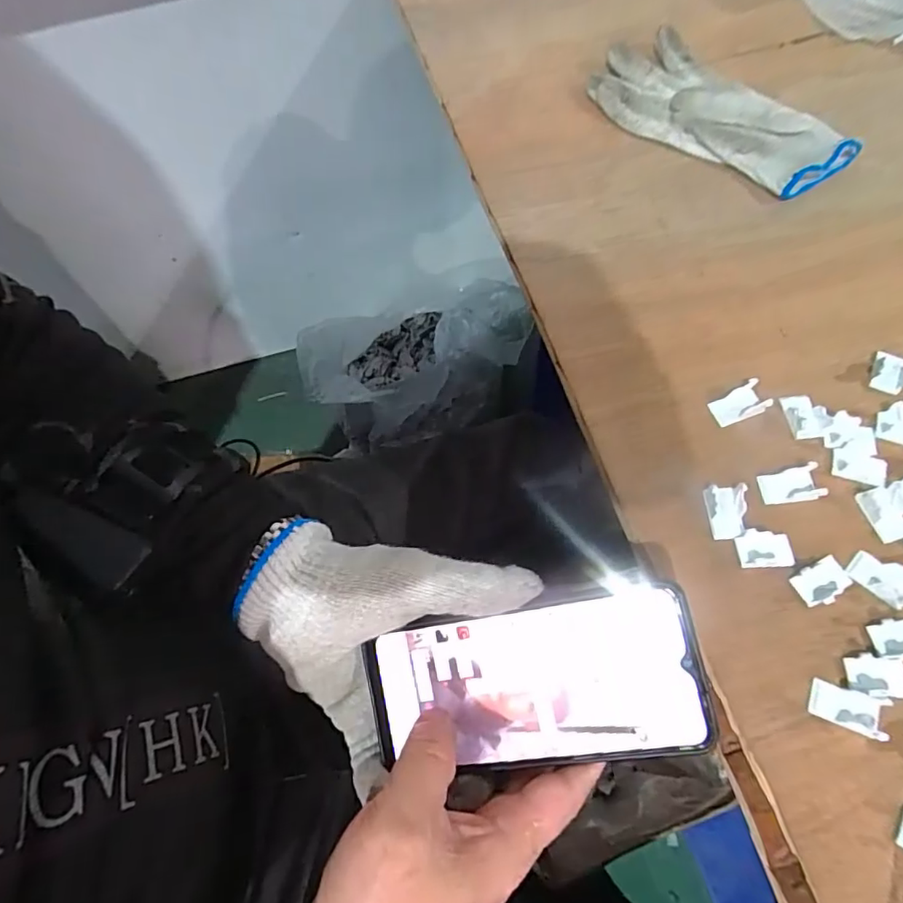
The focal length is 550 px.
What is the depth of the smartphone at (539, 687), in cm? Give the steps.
Edges: (372, 701), (702, 660)
Actual size parallel to the image plane ≈ 16.7 cm
Size in pixels = √((702 − 372)² + (701 − 660)²) = 333 px
Distance from the camera = focal length × actual size ÷ size in pixels = 550 × 16.7 ÷ 333 = 27.6 cm
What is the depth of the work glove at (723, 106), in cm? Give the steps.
Edges: (608, 51), (824, 180)
Actual size parallel to the image plane ≈ 20.9 cm
Size in pixels = √((824 − 608)² + (180 − 51)²) = 252 px
Distance from the camera = focal length × actual size ÷ size in pixels = 550 × 20.9 ÷ 252 = 45.6 cm
